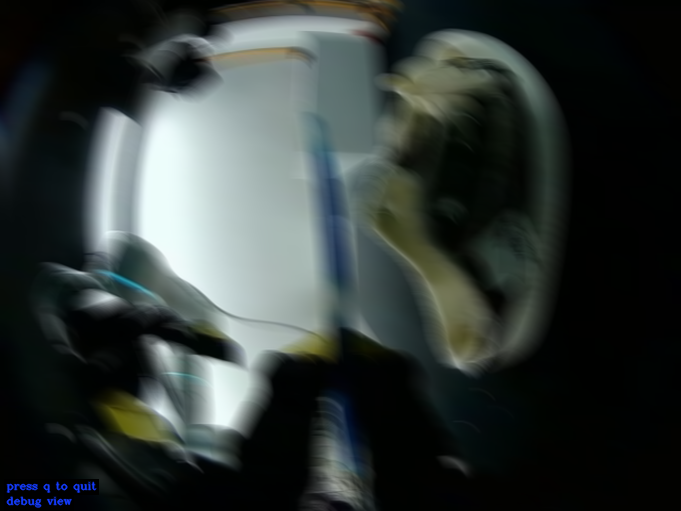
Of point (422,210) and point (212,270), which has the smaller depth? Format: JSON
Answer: {"result": "point (422,210)"}
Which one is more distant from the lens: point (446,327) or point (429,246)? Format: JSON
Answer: {"result": "point (446,327)"}
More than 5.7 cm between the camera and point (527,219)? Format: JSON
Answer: {"result": true}
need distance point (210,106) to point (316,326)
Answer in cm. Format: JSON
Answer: {"result_cm": 190.9}
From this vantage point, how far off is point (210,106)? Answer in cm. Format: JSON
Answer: {"result_cm": 123.2}
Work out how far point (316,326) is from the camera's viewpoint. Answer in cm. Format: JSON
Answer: {"result_cm": 159.6}
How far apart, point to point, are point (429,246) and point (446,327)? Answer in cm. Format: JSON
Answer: {"result_cm": 9.9}
